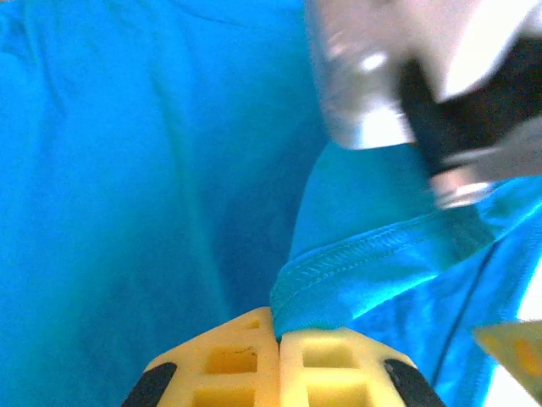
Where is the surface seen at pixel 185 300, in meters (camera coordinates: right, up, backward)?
(-0.058, -0.063, -0.216)

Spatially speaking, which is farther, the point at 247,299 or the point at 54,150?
the point at 54,150

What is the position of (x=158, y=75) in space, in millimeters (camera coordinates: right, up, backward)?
(-103, 114, -292)

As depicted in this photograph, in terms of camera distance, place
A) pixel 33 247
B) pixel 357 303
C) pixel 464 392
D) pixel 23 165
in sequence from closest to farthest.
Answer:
pixel 357 303 → pixel 464 392 → pixel 33 247 → pixel 23 165

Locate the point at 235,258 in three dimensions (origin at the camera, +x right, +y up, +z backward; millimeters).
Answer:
(-26, -36, -220)

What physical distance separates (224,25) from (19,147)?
0.21 meters

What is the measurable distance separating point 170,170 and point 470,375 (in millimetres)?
233

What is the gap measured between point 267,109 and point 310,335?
21.9 cm

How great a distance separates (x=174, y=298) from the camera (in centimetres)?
21.8

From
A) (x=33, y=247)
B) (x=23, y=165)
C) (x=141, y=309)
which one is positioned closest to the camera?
(x=141, y=309)

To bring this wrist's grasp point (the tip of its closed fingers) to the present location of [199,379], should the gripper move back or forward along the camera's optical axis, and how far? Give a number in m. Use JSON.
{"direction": "back", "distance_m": 0.035}

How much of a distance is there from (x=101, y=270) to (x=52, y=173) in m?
0.10

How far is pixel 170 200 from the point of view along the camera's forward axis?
0.811ft

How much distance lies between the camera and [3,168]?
27.5 cm

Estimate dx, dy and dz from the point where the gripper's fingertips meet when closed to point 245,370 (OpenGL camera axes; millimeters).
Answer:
(-8, -3, 21)

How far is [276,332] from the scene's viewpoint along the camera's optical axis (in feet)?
0.25

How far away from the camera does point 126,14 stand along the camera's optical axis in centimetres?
31.5

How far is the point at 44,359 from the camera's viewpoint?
0.715ft

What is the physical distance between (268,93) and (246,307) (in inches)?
6.65

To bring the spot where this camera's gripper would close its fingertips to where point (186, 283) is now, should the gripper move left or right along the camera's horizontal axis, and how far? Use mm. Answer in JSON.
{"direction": "left", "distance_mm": 60}

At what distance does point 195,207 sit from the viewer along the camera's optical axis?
0.24 metres

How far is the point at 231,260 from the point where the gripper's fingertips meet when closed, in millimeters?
130

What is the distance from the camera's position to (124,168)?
0.877ft

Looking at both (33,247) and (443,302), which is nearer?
(443,302)

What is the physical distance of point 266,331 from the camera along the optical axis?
76 millimetres

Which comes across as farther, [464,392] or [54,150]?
[54,150]
